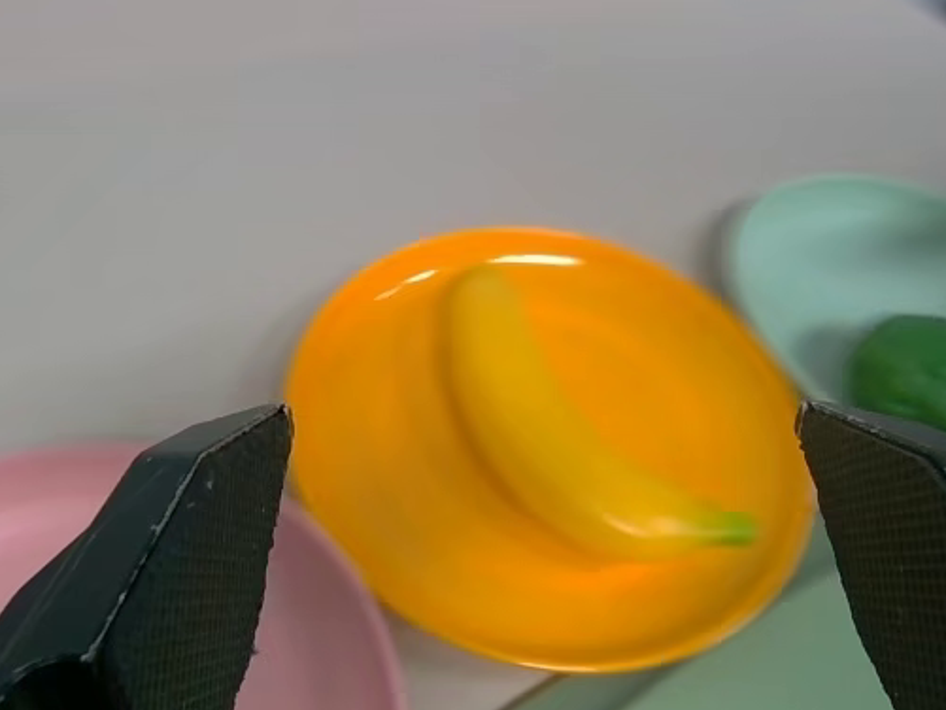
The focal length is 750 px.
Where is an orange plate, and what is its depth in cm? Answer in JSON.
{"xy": [671, 378], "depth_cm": 30.6}
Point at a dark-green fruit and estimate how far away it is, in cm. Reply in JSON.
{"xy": [929, 371], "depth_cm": 28.5}
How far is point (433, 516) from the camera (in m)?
0.245
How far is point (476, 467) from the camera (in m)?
0.263
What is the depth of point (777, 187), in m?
0.394
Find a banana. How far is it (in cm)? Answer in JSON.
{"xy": [612, 507], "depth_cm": 24.5}
